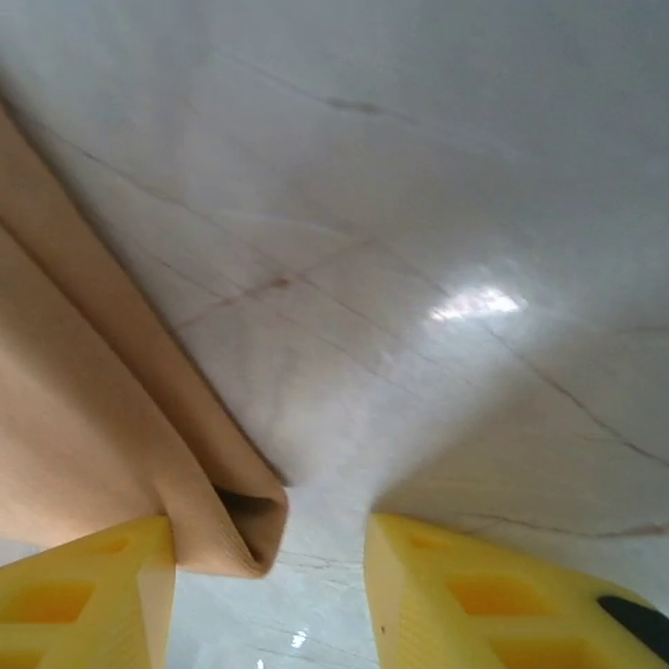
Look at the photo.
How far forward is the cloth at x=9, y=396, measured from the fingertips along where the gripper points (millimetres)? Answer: The along-axis distance from the fingertips to the cloth at x=9, y=396 works out to 10 mm.
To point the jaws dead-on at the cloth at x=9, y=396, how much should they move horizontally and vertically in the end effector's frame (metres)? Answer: To line the gripper up with the cloth at x=9, y=396 in its own frame, it should move 0.043 m to the left and 0.023 m up.
